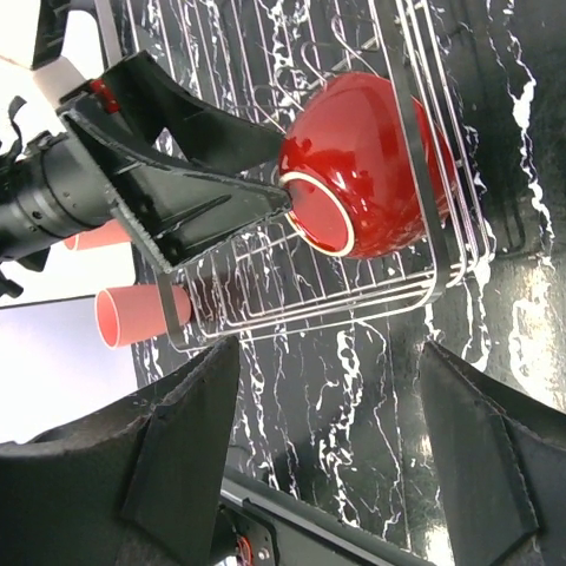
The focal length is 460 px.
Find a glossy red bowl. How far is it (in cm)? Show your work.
Location: (344, 170)
Edges: (326, 85), (364, 257)
Span in the image = sqrt((364 - 326)^2 + (257 - 85)^2) = 176 px
True span ≈ 10.1 cm
Distance from the camera = focal length * true span / span in the image = 460 * 10.1 / 176 = 26.4 cm
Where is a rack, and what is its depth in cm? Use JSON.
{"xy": [261, 285], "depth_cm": 51.3}
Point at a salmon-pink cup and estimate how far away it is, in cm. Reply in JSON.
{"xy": [130, 317], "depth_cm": 56.6}
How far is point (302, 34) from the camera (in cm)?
41.5
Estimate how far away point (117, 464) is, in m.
0.07
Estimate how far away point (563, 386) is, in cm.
29.7
